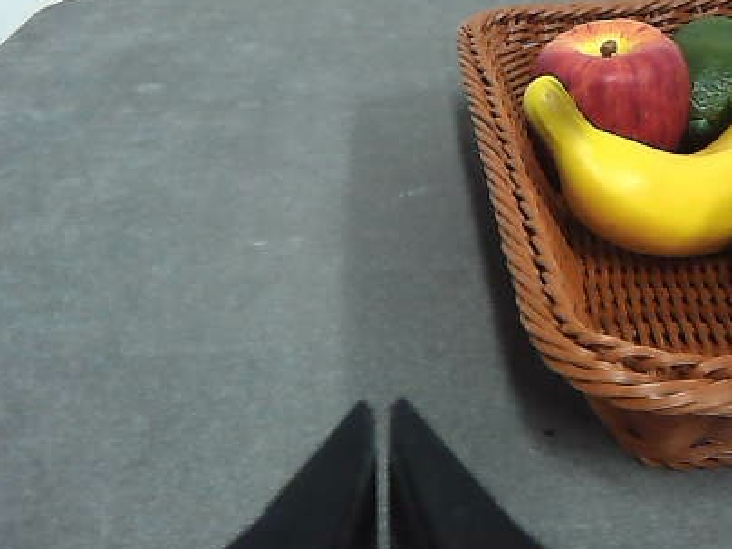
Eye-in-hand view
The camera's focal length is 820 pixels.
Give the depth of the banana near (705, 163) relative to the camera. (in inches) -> I'd say 12.0 inches.
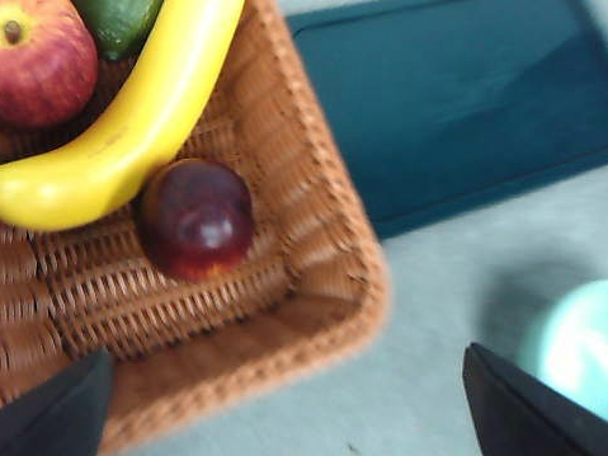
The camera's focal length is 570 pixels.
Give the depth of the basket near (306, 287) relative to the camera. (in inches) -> I'd say 12.8 inches.
